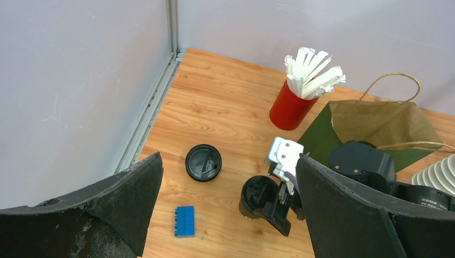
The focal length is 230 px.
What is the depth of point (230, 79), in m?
0.819
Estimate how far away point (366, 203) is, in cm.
7.6
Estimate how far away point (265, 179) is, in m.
0.511
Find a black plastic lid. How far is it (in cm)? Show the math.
Pixel: (203, 160)
Opposite edges: (203, 144), (203, 181)
Span in the image = 181 - 144 = 37 px
True span ≈ 9.4 cm
Depth = focal length · true span / span in the image = 230 · 9.4 / 37 = 58.4 cm
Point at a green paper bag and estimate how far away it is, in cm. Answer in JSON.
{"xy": [389, 123], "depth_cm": 55.2}
